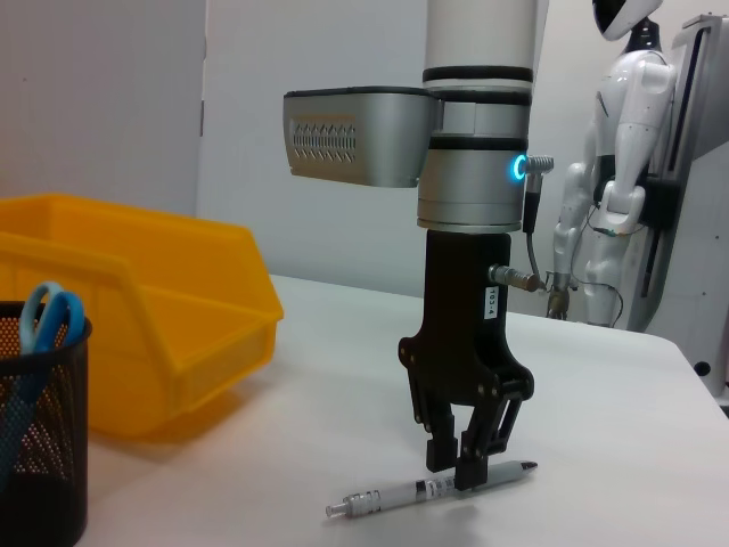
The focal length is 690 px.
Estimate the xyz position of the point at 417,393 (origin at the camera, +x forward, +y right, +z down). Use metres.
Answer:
(0.391, 0.035, 0.066)

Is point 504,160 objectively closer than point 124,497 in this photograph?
Yes

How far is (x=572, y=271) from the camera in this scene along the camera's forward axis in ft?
7.605

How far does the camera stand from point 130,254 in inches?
21.59

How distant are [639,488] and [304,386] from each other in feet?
0.812

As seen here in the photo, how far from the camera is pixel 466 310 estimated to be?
13.72 inches

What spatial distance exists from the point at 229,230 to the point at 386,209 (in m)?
0.367

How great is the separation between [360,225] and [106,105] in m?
0.327

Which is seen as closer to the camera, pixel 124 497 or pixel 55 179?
pixel 124 497

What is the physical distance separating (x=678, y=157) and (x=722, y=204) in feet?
0.545

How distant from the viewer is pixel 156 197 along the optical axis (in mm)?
804

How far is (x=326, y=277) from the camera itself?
89.1 cm

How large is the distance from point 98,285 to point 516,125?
25.1 centimetres

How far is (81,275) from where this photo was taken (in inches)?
16.09

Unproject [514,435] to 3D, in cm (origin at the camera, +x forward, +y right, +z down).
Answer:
(50.0, 11.3, 11.5)

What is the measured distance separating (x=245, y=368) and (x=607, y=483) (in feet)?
0.823

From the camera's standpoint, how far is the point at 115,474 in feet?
1.313

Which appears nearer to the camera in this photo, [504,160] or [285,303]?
[504,160]

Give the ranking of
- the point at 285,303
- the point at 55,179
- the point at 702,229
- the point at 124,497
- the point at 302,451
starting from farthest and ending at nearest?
the point at 702,229 > the point at 285,303 > the point at 55,179 > the point at 302,451 > the point at 124,497

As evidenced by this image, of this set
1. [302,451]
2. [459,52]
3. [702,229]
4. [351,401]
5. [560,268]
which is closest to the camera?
[459,52]

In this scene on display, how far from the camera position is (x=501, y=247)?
345 mm

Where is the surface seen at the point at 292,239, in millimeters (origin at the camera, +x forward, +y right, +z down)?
(890, -82, -47)

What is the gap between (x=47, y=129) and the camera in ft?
1.973
